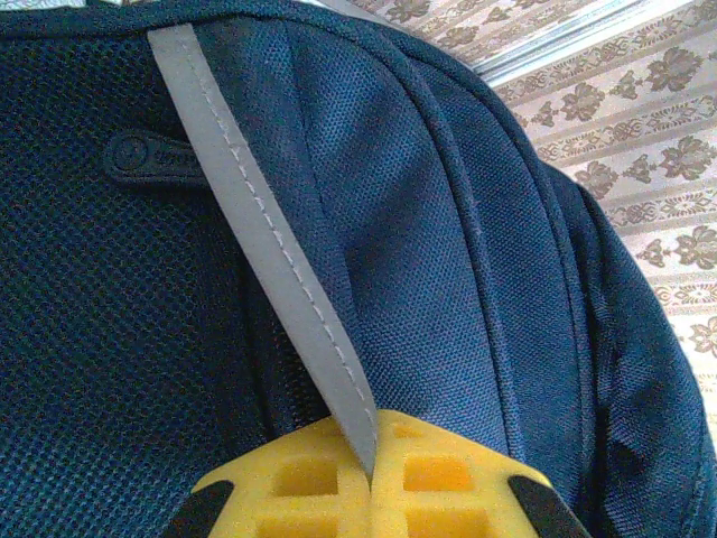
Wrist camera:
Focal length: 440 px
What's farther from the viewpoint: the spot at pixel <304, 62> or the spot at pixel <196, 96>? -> the spot at pixel <304, 62>
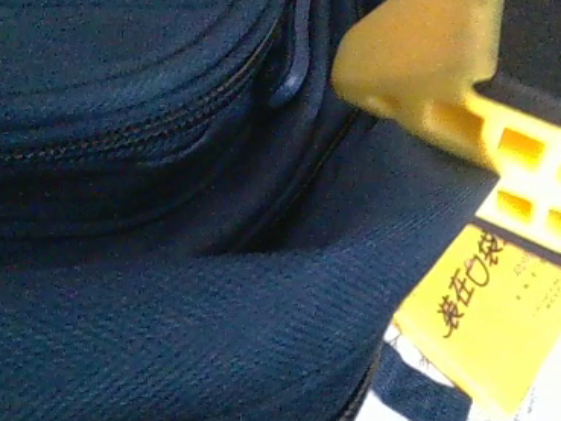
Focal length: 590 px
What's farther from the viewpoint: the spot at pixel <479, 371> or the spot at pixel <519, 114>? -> the spot at pixel <479, 371>
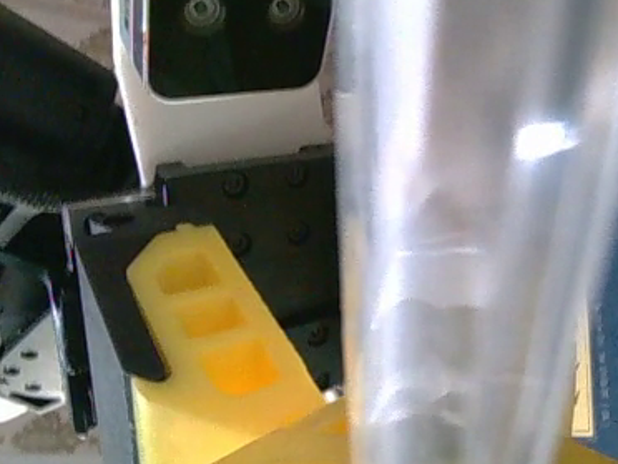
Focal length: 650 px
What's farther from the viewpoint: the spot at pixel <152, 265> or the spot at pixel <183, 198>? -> the spot at pixel <183, 198>
